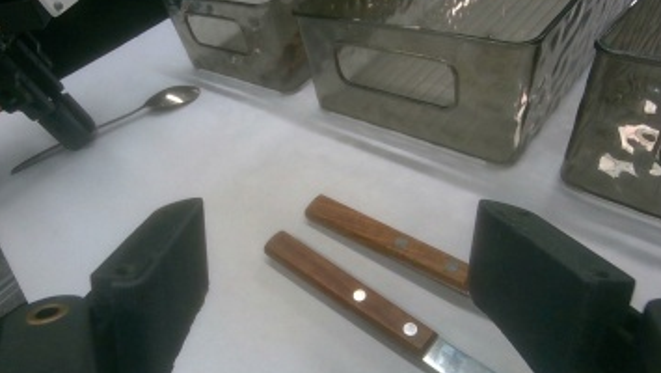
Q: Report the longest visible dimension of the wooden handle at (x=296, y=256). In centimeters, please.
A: 9.6
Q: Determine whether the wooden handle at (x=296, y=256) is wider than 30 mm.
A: no
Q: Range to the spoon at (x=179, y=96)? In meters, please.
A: 0.379
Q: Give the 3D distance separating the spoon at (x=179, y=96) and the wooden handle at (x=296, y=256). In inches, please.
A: 9.4
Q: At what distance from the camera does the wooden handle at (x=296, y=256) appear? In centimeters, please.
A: 21.1
